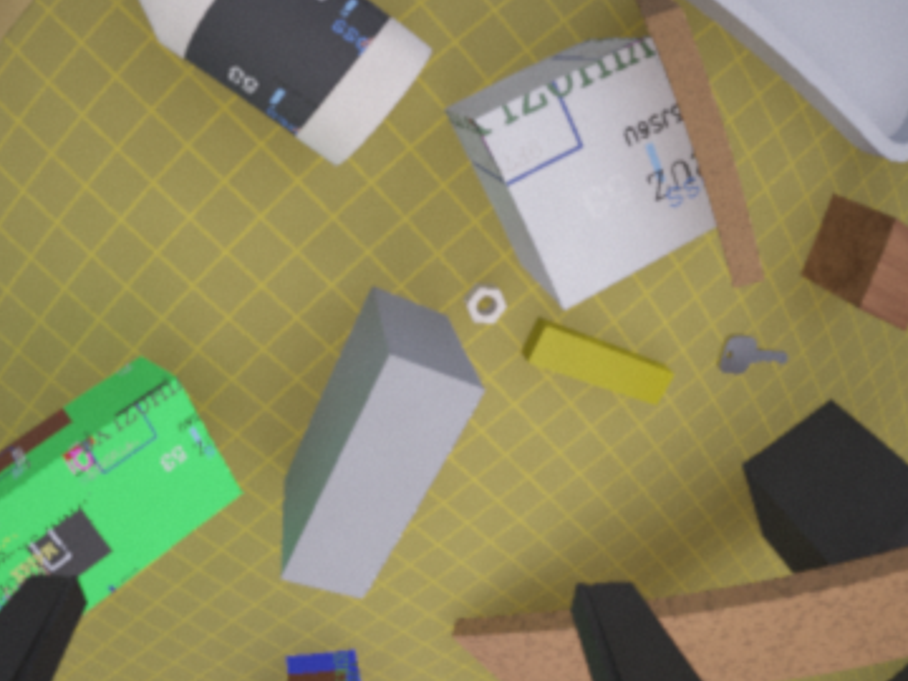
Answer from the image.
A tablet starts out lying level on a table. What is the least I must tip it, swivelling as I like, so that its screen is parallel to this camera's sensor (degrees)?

27°

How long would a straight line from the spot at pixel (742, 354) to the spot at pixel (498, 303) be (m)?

0.125 m

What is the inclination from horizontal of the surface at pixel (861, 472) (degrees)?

90°

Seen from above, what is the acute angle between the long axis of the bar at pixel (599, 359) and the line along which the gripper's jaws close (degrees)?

21°

